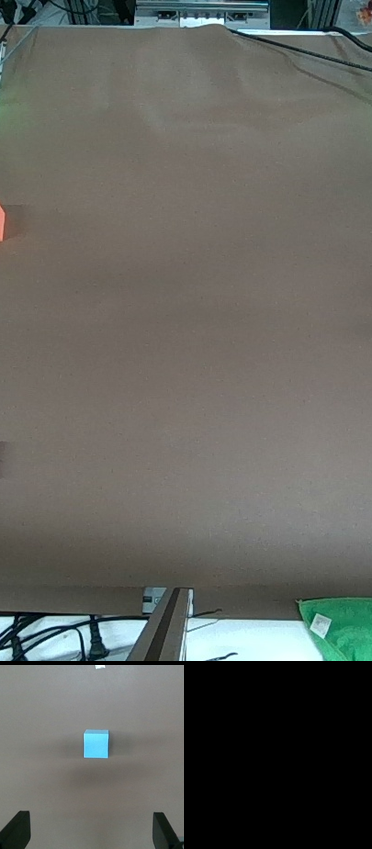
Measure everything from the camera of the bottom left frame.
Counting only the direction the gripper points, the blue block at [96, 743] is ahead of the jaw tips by 0.350 metres.
